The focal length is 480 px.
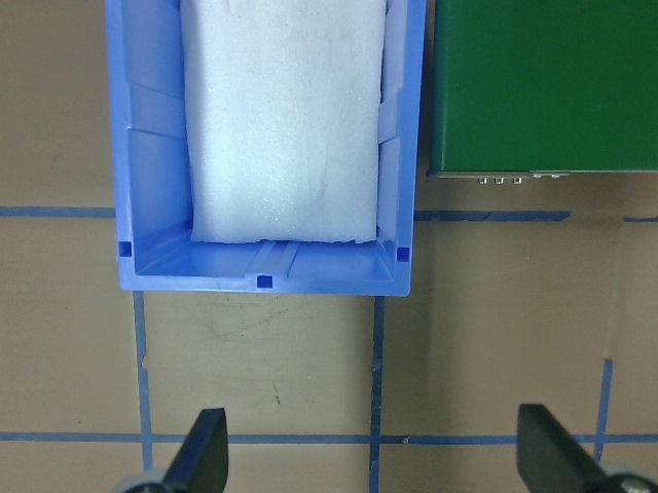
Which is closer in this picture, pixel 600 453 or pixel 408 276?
pixel 408 276

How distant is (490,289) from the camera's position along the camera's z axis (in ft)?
1.559

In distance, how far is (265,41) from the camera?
0.400m

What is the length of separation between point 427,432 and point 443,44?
0.377 meters

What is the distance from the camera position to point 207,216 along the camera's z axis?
0.425 metres

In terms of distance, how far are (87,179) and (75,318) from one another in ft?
0.461

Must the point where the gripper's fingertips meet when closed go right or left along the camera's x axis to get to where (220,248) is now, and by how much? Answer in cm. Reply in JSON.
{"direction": "left", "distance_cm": 11.0}

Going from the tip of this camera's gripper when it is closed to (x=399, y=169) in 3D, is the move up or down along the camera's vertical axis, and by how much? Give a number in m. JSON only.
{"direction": "up", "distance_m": 0.110}

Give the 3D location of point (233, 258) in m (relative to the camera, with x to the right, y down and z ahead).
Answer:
(-0.079, 0.008, 0.384)

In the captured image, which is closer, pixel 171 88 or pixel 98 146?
pixel 171 88

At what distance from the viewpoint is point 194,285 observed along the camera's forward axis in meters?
0.329

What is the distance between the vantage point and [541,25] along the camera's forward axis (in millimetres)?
364

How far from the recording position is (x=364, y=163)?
42.0 cm

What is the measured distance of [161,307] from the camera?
0.474 meters

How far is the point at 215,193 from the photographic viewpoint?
42.1 cm

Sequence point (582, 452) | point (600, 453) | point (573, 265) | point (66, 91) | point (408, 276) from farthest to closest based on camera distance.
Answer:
point (600, 453), point (573, 265), point (66, 91), point (408, 276), point (582, 452)

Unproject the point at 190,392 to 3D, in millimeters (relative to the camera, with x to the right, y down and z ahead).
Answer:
(-145, 149, 491)

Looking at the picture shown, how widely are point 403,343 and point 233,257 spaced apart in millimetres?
201

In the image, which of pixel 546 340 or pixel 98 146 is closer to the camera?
pixel 98 146

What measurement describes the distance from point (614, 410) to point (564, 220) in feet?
0.702

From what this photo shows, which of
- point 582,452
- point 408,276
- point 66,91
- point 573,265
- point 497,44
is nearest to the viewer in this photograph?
point 582,452

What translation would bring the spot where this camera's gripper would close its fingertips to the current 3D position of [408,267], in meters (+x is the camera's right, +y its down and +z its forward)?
(0.040, -0.044, 0.168)

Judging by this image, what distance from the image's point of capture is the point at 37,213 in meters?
0.456

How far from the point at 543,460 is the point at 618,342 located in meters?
0.433

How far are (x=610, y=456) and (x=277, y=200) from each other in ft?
1.466

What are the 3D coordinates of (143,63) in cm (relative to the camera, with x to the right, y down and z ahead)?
(-13.2, -13.0, 33.4)

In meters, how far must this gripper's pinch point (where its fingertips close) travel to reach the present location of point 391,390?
0.348
